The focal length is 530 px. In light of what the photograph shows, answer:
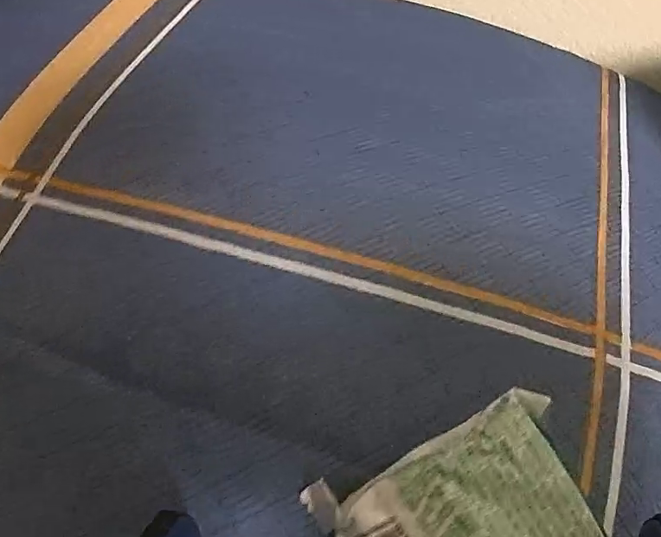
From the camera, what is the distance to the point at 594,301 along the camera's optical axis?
0.153m

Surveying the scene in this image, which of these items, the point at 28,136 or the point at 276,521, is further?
the point at 28,136

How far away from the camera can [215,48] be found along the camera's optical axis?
0.671 ft

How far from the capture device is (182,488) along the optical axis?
0.399 feet

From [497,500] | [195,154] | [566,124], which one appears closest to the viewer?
[497,500]

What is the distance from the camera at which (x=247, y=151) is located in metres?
0.175

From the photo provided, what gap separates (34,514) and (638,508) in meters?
0.168

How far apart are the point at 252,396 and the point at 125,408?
3.5 centimetres

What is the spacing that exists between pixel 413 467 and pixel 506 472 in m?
0.020

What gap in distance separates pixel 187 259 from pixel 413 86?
10.9 cm

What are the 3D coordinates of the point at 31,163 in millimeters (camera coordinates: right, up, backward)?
(-111, 43, -172)

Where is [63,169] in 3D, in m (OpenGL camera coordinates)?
(-0.095, 0.038, -0.170)

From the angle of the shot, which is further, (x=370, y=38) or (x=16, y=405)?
(x=370, y=38)

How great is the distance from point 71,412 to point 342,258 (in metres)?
0.088

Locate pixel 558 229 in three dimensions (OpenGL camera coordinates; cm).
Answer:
(7.5, 1.5, -16.7)

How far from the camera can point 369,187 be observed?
6.68 inches

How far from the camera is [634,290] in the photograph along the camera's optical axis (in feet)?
0.514

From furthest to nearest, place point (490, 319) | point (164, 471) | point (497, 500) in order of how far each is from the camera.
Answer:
1. point (490, 319)
2. point (164, 471)
3. point (497, 500)

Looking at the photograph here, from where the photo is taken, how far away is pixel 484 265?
0.515ft

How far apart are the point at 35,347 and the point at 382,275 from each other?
105 mm

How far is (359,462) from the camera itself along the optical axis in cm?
12.6

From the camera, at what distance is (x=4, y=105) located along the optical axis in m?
0.190

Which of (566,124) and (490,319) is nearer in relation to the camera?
(490,319)
